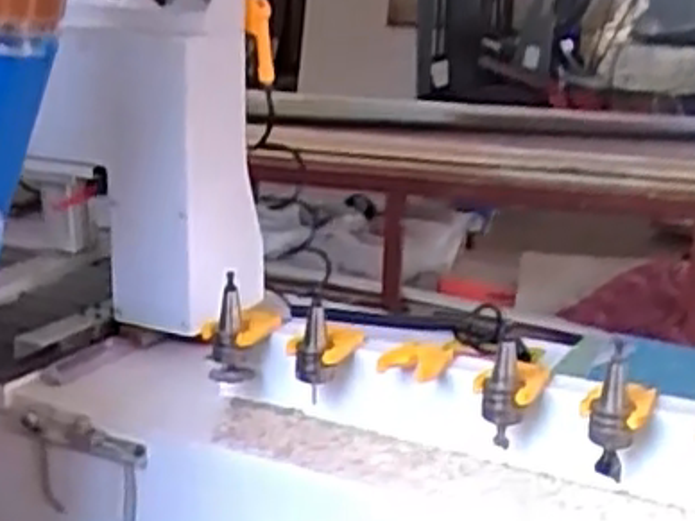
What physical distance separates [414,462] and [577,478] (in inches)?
7.99

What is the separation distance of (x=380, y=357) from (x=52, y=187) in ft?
2.057

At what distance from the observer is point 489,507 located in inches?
52.45

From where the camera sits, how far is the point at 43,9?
123.8 cm

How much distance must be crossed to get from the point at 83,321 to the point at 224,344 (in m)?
0.431

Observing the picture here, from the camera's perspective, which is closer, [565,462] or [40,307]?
[565,462]

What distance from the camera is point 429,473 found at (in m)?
1.347

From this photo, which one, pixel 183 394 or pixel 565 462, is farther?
pixel 183 394

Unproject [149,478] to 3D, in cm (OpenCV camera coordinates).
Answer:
(-26.9, 29.7, 145.6)

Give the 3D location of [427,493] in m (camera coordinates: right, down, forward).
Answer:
(0.100, 0.293, 1.343)

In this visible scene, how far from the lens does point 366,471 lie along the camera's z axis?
1361 millimetres

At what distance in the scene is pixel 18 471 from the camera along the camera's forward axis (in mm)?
1594

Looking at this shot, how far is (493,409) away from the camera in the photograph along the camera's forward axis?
1.250m

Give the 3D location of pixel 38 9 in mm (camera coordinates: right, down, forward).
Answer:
(-358, -290, 1245)

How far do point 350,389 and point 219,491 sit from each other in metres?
0.227

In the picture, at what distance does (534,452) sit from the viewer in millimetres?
1349

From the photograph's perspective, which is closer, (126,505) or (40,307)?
(126,505)

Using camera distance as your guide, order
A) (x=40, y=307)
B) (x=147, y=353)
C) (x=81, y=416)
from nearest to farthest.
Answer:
(x=81, y=416)
(x=147, y=353)
(x=40, y=307)

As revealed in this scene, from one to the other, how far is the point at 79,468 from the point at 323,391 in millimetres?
391

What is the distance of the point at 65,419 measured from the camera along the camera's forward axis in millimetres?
1483

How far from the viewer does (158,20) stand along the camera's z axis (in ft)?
5.426

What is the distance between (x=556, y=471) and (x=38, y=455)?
0.740 meters

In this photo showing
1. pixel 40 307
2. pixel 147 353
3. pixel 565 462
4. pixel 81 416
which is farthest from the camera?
pixel 40 307
